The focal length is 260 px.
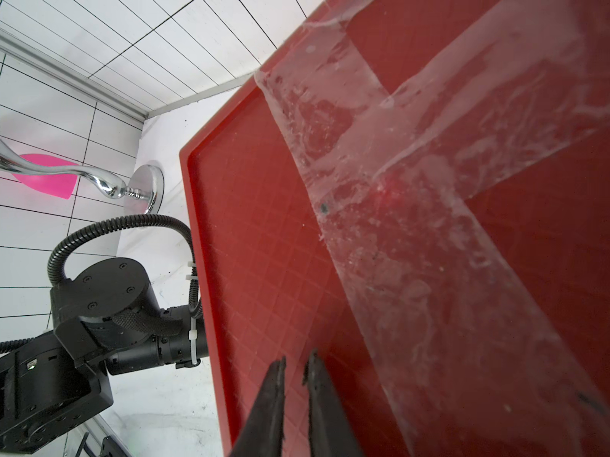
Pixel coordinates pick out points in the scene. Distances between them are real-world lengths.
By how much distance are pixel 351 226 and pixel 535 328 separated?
2.39 inches

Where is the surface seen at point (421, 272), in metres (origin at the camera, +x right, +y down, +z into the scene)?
(0.039, 0.014, 0.086)

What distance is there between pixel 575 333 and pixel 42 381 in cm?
33.7

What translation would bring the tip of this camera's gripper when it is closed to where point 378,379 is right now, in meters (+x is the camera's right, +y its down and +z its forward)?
(0.026, -0.009, -0.006)

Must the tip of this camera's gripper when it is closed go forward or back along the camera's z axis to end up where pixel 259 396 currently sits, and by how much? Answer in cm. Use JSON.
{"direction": "back", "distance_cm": 1.8}

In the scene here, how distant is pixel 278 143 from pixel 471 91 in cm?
8.1

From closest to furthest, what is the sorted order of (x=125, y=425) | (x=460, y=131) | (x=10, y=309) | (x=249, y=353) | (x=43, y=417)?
(x=460, y=131) < (x=249, y=353) < (x=43, y=417) < (x=125, y=425) < (x=10, y=309)

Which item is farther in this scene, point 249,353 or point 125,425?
point 125,425

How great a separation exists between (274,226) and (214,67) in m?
0.49

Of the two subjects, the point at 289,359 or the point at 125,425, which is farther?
the point at 125,425

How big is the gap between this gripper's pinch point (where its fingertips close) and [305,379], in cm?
0.5

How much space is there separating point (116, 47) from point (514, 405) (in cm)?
69.0

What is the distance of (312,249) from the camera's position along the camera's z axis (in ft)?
0.36

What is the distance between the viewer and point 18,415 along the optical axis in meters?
0.19

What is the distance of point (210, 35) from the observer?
43.1 centimetres

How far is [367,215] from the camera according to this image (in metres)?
0.10

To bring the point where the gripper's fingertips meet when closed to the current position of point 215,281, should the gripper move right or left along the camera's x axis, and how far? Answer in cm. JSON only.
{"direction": "left", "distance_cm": 4.7}

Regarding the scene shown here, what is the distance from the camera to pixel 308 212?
11.4cm

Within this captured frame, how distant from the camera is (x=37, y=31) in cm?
49.5

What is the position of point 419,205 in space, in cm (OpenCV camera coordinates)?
(4.0, -0.7, 9.0)

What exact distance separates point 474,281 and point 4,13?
79.2 cm

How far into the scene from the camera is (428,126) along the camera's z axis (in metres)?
0.10

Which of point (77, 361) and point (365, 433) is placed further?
point (77, 361)

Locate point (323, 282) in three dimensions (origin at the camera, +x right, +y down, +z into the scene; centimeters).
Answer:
(0.7, 2.1, 10.3)

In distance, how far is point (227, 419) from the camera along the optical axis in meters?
0.10

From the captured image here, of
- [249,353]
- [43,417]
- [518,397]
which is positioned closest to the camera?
[518,397]

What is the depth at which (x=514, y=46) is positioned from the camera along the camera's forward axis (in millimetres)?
85
